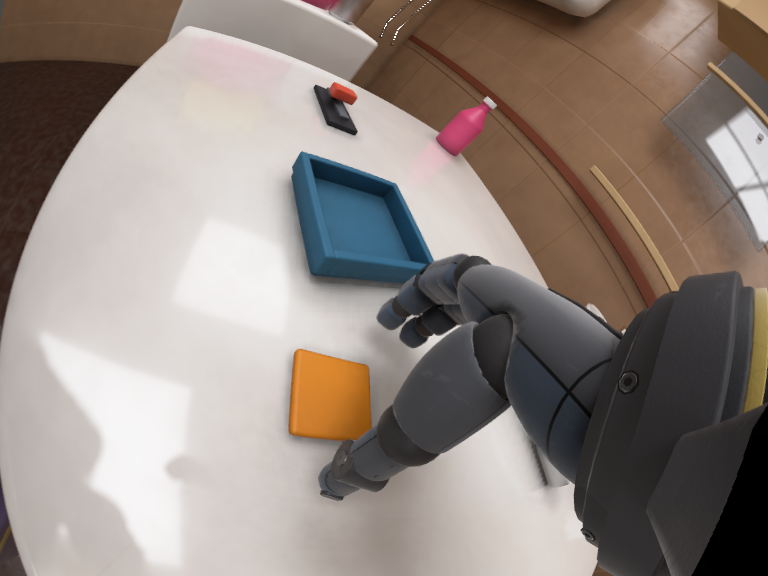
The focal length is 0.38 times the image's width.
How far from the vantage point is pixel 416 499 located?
5.99 inches

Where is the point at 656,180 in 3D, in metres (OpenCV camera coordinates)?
(0.984, -0.388, 0.682)

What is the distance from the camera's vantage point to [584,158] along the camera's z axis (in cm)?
90.0

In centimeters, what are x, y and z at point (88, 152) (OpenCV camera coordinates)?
(-21.9, -10.1, 12.0)

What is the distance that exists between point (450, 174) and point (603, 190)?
2.498ft

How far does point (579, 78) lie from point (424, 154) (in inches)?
42.38

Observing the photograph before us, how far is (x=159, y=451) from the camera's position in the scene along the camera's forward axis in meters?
0.089

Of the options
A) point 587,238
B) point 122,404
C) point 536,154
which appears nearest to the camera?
point 122,404

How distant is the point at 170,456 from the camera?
0.300ft

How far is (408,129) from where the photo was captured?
586mm

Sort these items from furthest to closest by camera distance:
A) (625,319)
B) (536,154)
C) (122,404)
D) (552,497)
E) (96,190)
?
(536,154)
(625,319)
(552,497)
(96,190)
(122,404)

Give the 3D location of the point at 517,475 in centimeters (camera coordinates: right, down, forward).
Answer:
(12.5, 17.6, 21.6)

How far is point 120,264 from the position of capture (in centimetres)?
11.6

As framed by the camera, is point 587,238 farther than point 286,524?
Yes

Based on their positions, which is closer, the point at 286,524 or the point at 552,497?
the point at 286,524

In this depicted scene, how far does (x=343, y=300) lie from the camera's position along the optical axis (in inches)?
8.22

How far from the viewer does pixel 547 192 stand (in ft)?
3.394

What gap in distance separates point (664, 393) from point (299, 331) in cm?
17.4

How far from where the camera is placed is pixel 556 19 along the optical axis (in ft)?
2.838

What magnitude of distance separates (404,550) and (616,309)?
1.076 m

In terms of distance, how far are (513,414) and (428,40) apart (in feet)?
7.511

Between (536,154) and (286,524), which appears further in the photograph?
(536,154)

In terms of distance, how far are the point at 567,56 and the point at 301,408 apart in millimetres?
1637
